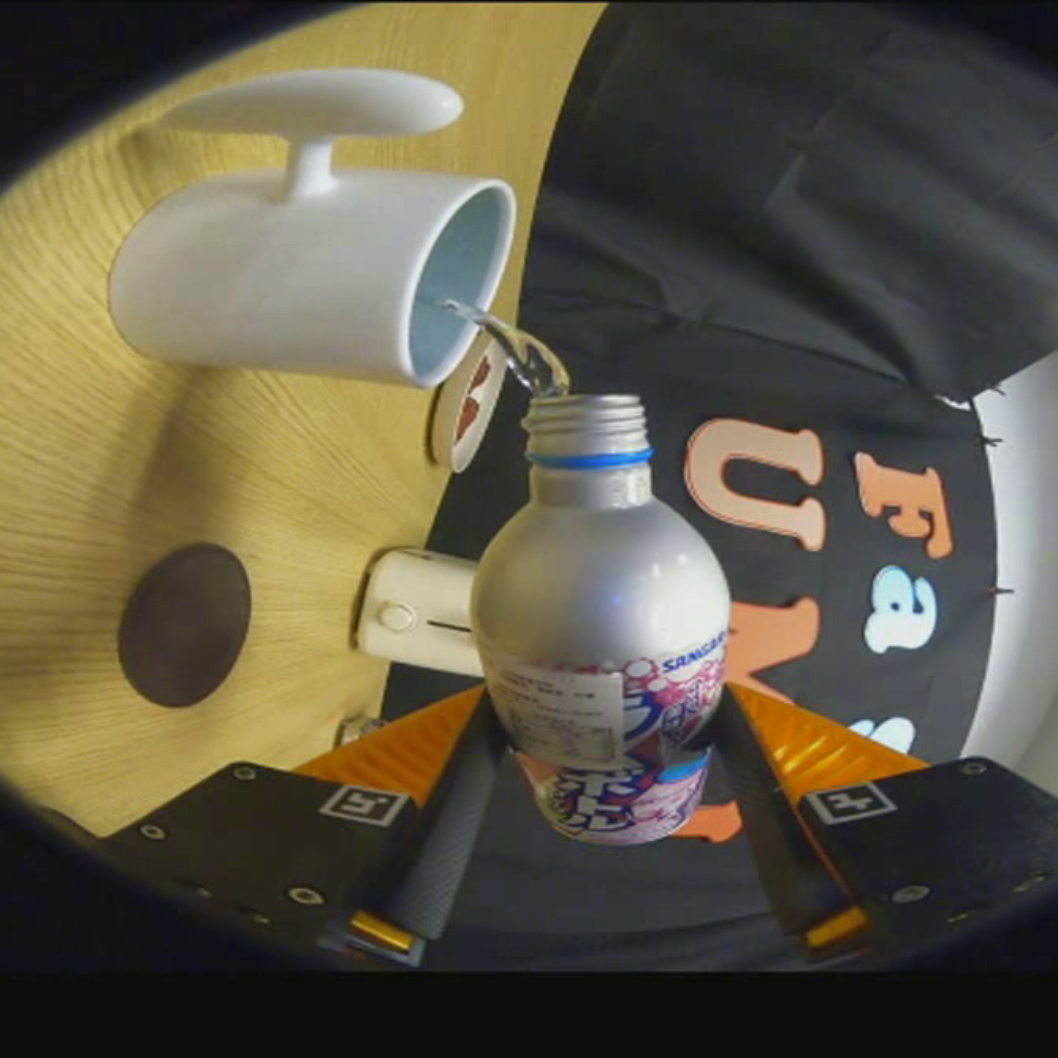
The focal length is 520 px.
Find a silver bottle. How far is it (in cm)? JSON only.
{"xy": [599, 601], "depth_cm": 10.0}
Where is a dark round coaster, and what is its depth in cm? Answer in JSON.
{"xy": [182, 627], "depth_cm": 15.6}
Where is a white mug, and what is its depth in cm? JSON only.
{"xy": [289, 271], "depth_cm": 7.5}
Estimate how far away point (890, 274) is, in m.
0.763
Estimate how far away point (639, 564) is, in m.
0.104
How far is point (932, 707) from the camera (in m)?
0.874
